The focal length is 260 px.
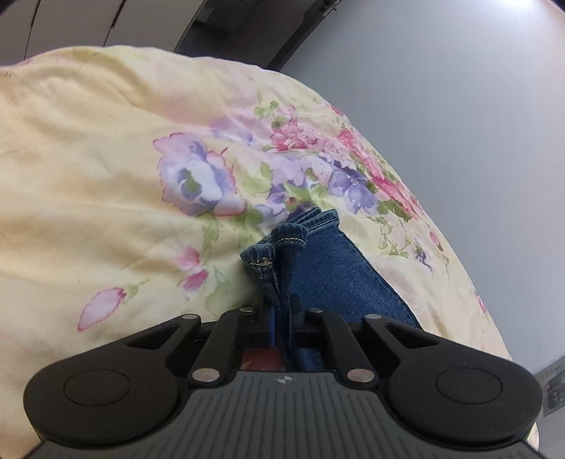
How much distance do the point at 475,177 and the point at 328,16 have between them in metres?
1.659

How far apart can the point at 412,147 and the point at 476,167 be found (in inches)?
18.31

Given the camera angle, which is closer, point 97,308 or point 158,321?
point 97,308

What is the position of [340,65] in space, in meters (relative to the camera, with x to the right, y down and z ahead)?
(0.436, -1.282, 1.662)

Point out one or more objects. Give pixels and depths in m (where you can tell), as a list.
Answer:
- yellow floral sheet (88, 159): 0.122 m
- pants (331, 268)

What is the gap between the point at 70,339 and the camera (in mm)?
79

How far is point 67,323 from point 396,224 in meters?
0.419

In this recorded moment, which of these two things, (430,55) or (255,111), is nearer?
(255,111)

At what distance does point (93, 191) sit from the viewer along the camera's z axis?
4.66 inches

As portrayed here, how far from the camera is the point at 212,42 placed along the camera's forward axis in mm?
2527

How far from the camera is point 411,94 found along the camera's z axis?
1.446m

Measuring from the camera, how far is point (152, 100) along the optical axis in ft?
0.621

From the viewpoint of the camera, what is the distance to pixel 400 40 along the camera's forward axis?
1.339 metres

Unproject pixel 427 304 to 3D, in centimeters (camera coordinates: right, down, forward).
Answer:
(20.5, 9.9, 32.4)

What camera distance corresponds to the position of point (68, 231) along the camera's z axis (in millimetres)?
99

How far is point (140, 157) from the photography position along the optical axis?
5.93 inches

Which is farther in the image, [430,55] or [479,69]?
[430,55]

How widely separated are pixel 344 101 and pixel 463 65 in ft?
3.122
